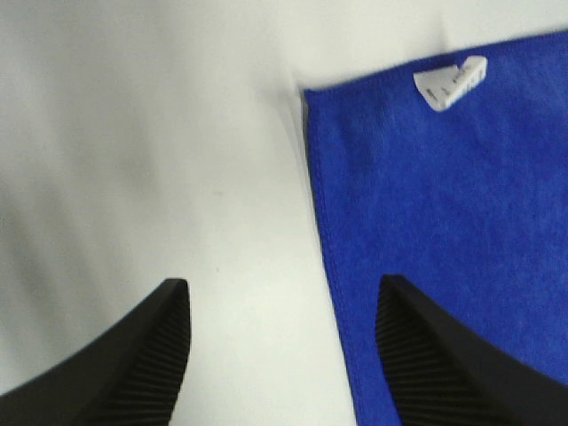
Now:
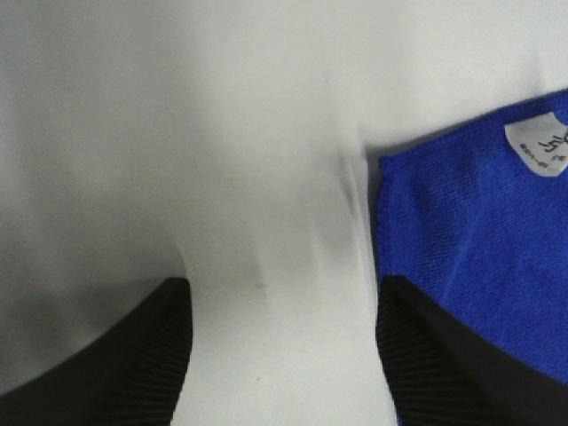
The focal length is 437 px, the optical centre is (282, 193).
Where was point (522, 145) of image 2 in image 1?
[427, 90]
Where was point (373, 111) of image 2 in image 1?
[302, 56]
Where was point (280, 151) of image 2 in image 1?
[226, 83]
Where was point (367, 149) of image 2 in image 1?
[300, 87]
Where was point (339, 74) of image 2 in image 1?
[273, 26]
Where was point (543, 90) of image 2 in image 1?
[449, 48]
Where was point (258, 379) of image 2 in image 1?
[213, 269]
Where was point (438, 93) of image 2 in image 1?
[357, 46]
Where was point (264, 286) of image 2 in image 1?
[217, 192]
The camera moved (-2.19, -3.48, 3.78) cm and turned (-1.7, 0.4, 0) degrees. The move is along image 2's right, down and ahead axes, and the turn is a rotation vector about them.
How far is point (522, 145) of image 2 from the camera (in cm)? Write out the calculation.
Match in image 1: (427, 90)
Lens distortion: small
Without the rotation = (427, 90) rotated by (1.7, -0.4, 0) degrees = (425, 76)
Shift in x = 425 - 522 = -97 px
Pixels from centre = 425 - 282 = 143 px
Depth = (focal length * move right - pixels from centre * move ahead) / shift = (437 * (-2.19) - 143 * 3.78) / (-97) = (-957.03 - 540.54) / (-97) = -1497.57 / (-97) = 15.4 cm
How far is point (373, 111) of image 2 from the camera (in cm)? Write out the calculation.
Match in image 1: (302, 56)
Lens distortion: small
Without the rotation = (302, 56) rotated by (1.7, -0.4, 0) degrees = (299, 42)
Shift in x = 299 - 373 = -74 px
Pixels from centre = 299 - 282 = 17 px
Depth = (focal length * move right - pixels from centre * move ahead) / shift = (437 * (-2.19) - 17 * 3.78) / (-74) = (-957.03 - 64.26) / (-74) = -1021.29 / (-74) = 13.8 cm
